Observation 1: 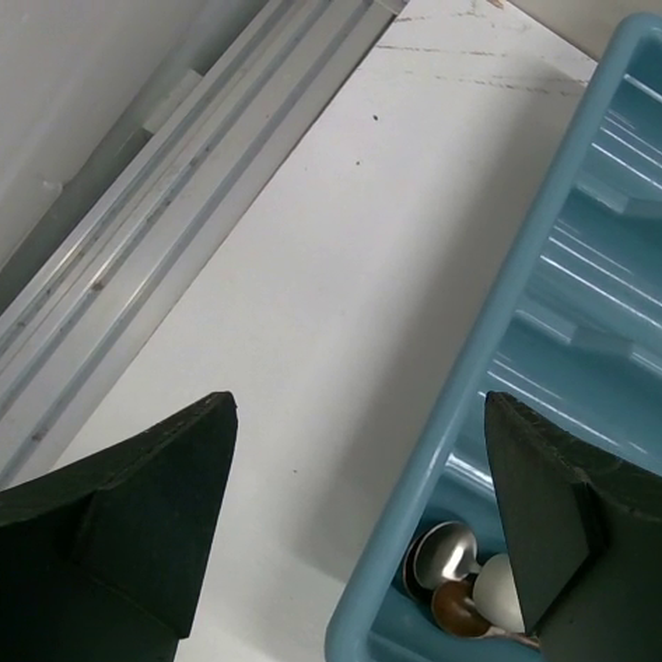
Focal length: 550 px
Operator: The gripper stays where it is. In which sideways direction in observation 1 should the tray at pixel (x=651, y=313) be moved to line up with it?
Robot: left
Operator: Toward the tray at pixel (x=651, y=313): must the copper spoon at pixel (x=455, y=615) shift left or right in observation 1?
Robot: right
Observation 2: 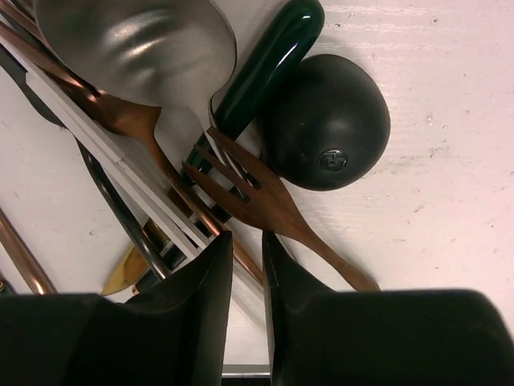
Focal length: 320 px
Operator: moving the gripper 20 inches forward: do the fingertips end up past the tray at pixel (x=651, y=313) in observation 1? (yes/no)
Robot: Yes.
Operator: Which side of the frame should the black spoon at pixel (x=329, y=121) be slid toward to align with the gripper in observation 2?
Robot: left
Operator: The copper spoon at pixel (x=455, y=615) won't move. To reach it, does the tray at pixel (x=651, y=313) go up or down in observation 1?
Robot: down
